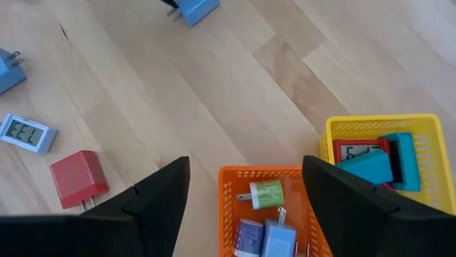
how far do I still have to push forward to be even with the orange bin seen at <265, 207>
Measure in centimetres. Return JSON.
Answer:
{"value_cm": 11.0}
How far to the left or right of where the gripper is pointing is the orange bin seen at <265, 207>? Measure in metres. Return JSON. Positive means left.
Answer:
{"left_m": -0.031}
